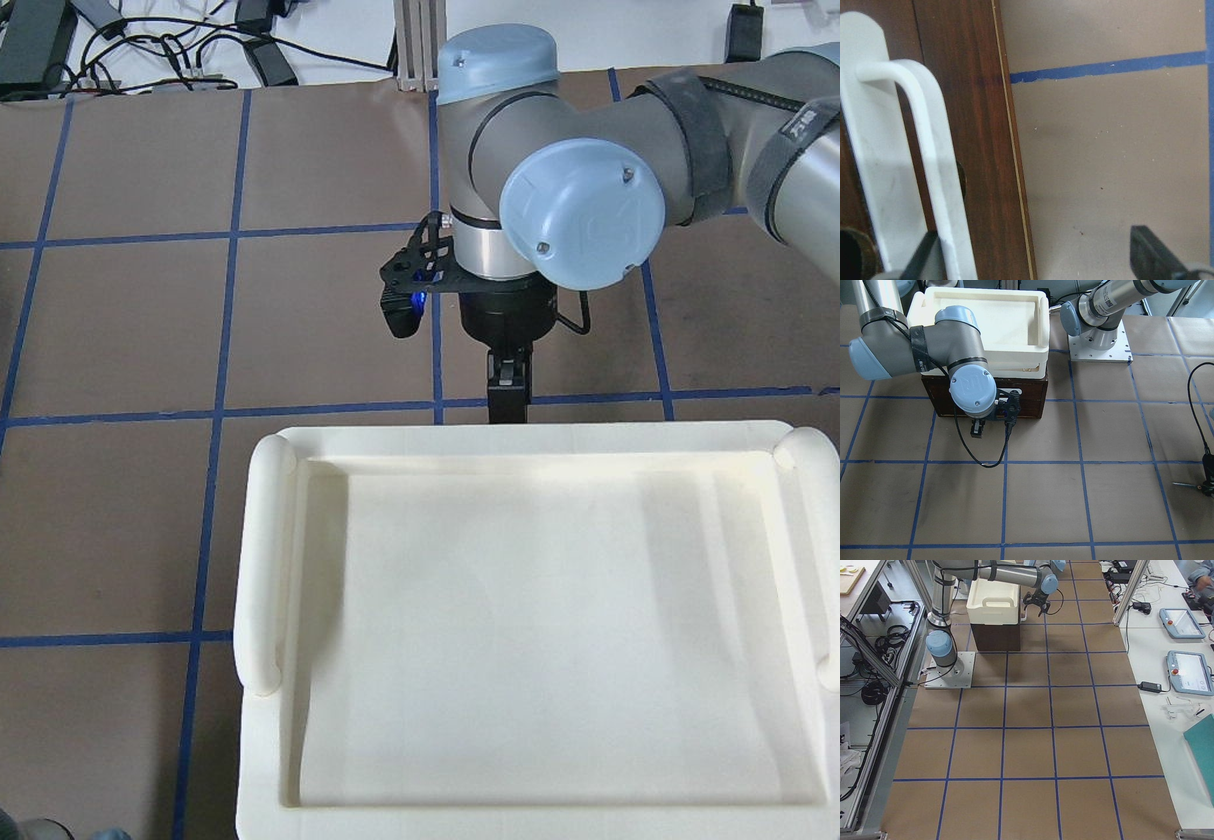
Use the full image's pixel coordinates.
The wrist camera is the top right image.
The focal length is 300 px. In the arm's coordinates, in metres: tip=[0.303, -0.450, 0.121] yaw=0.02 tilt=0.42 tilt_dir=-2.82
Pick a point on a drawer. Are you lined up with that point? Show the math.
Drawer: at (953, 63)
Where the gripper would land: (1081, 159)
Gap right in the picture ~ -0.070 m
Gap up in the picture ~ 0.087 m
Picture right, in the arm's axes = (cos(yaw), sin(yaw)) = (cos(0.02), sin(0.02)) = (1.000, 0.020)
Picture up, in the arm's axes = (-sin(yaw), cos(yaw)) = (-0.020, 1.000)
Move = gap right * picture right + gap up * picture up = -0.070 * (1.000, 0.020) + 0.087 * (-0.020, 1.000) = (-0.072, 0.086) m
Target = tip + move = (0.303, -0.450) + (-0.072, 0.086) = (0.231, -0.364) m
Distance to move = sqrt((-0.072)**2 + 0.086**2) = 0.112 m
Lined up (within 0.02 m)? 0.112 >= 0.02, so no
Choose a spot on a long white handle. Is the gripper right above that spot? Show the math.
Long white handle: at (929, 155)
Where the gripper would land: (1081, 159)
Gap right in the picture ~ -0.032 m
Gap up in the picture ~ 0.053 m
Picture right, in the arm's axes = (cos(yaw), sin(yaw)) = (cos(0.02), sin(0.02)) = (1.000, 0.020)
Picture up, in the arm's axes = (-sin(yaw), cos(yaw)) = (-0.020, 1.000)
Move = gap right * picture right + gap up * picture up = -0.032 * (1.000, 0.020) + 0.053 * (-0.020, 1.000) = (-0.033, 0.052) m
Target = tip + move = (0.303, -0.450) + (-0.033, 0.052) = (0.270, -0.398) m
Distance to move = sqrt((-0.033)**2 + 0.052**2) = 0.062 m
Lined up (within 0.02 m)? 0.062 >= 0.02, so no
